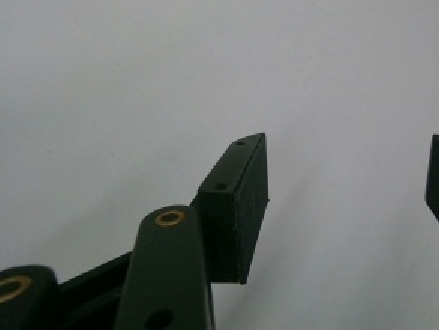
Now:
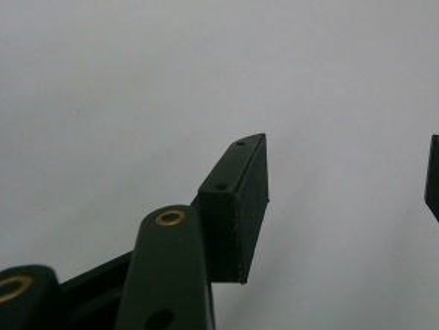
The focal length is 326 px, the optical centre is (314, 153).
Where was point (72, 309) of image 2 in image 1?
on the gripper
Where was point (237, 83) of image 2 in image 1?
[222, 109]
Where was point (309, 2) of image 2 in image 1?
[295, 15]
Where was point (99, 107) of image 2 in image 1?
[74, 145]
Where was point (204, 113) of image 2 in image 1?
[188, 144]
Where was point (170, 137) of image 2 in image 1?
[152, 174]
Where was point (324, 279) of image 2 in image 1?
[322, 320]
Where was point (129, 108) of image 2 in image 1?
[107, 145]
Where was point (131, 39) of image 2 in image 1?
[106, 68]
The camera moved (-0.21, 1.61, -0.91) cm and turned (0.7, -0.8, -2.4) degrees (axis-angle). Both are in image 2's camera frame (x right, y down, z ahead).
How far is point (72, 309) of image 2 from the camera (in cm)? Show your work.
Match in image 1: it moves with the camera, so can't triangulate
Estimated depth ≈ 5.8 cm
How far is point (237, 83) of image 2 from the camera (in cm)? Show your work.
Match in image 1: (222, 109)
Lens distortion: small
With the camera's turn undone = (222, 109) rotated by (-0.7, 0.8, 2.4) degrees = (229, 110)
Disparity in y = 110 − 83 = 27 px
Pixels from centre = 110 − 153 = -43 px
Depth = (focal length × move down − pixels from centre × move ahead) ÷ disparity = (326 × 1.61 − (-43) × (-0.91)) ÷ 27 = (524.86 − 39.13) ÷ 27 = 485.73 ÷ 27 = 18.0 cm
